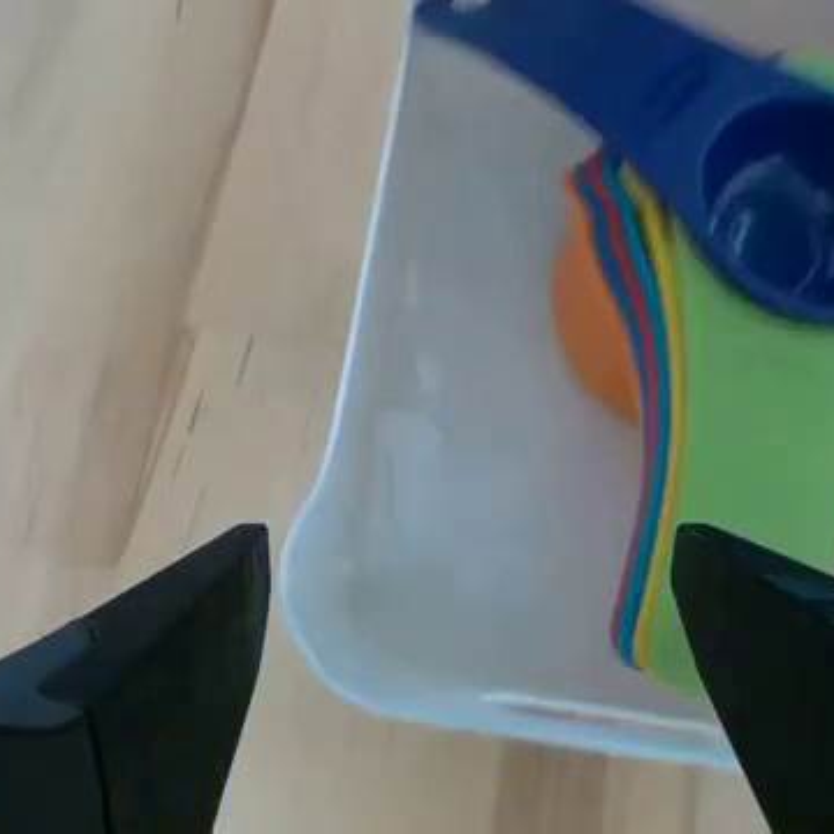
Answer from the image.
<question>How far does the arm still need to advance before the fingertips are even with the measuring cups located at (816, 214) in m? A rough figure will do.</question>
<answer>~0.08 m</answer>
<question>For alignment with the measuring cups located at (816, 214), is a left correction of the hand required?</question>
<answer>no</answer>
<question>how far is the hand from the basket located at (418, 485) at the finger tips
In m, please. A rough figure will do.</question>
<answer>~0.11 m</answer>
